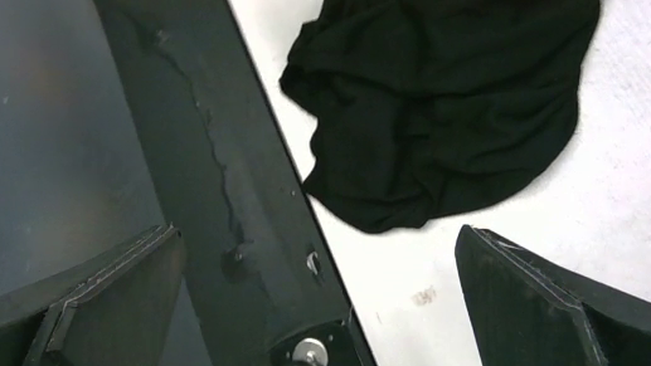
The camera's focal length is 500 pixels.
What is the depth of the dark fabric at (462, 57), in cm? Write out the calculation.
Physical span ≈ 25.4 cm
Opposite edges: (302, 107), (598, 16)
Span in pixels = sqrt((598 - 302)^2 + (107 - 16)^2) = 310 px
Distance from the camera = focal length * physical span / span in pixels = 500 * 25.4 / 310 = 41.0 cm
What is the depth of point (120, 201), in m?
0.48
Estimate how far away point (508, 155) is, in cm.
37.5
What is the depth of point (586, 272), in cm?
37.7
